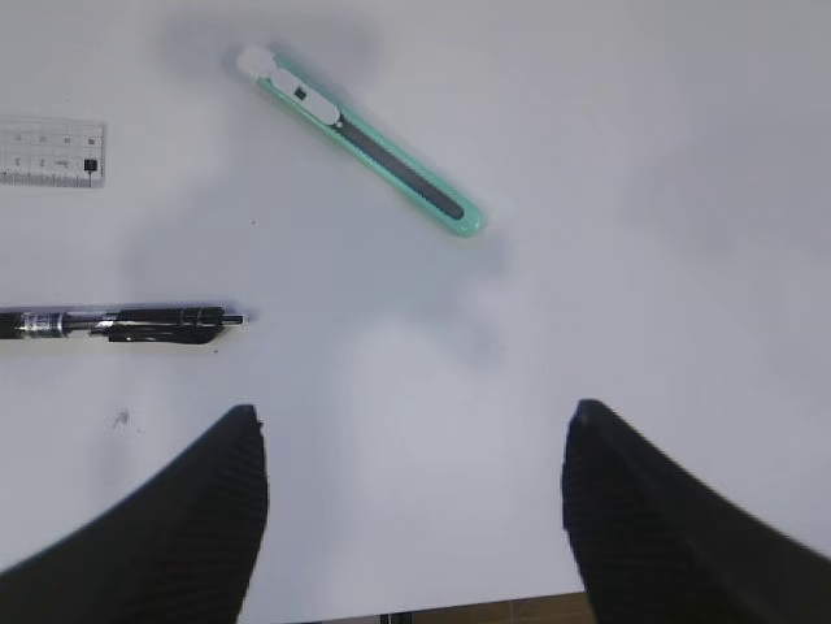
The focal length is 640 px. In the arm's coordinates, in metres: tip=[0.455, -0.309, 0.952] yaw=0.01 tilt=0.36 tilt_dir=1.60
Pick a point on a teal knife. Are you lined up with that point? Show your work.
Teal knife: pixel (360, 138)
Spot straight below the gripper: (408, 320)
Error right in the picture ~ -0.020 m
Error up in the picture ~ 0.080 m
Picture right, in the arm's axes = (cos(yaw), sin(yaw)) = (cos(0.01), sin(0.01)) = (1.000, 0.010)
Picture up, in the arm's axes = (-sin(yaw), cos(yaw)) = (-0.010, 1.000)
Move = error right * picture right + error up * picture up = -0.020 * (1.000, 0.010) + 0.080 * (-0.010, 1.000) = (-0.021, 0.080) m
New position = tip + move = (0.455, -0.309) + (-0.021, 0.080) = (0.434, -0.229) m
Distance to move = sqrt((-0.021)**2 + 0.080**2) = 0.083 m
Lined up (within 0.02 m)? 0.083 >= 0.02, so no
